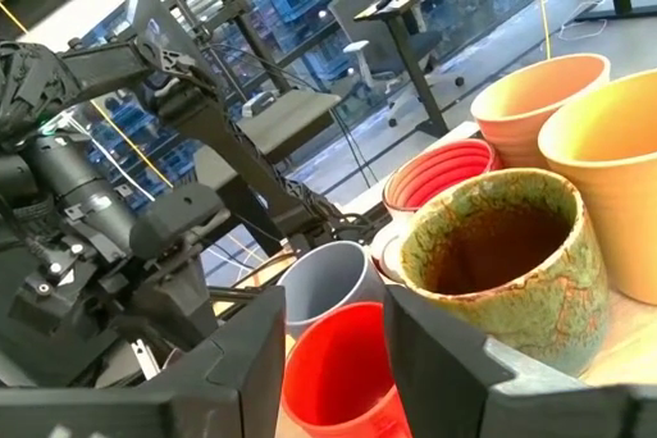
Held up as a printed transparency and seen from its printed side, which side of the red mug located at (338, 395) would the brown-green mug located at (501, 256) be on, right or left? Answer: right
If the image were rotated 180 degrees in its own plane, which side of the brown-green mug located at (501, 256) would the red mug located at (338, 395) be on, right or left? Answer: right
